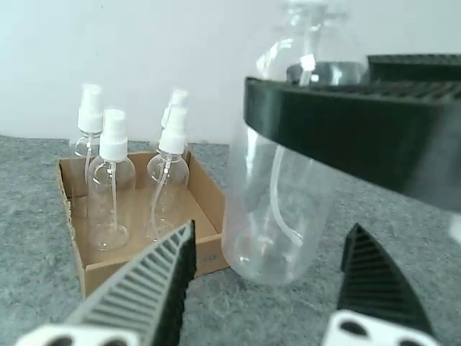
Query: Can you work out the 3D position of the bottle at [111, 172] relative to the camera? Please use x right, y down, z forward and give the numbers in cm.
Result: (-10.5, -0.1, 28.8)
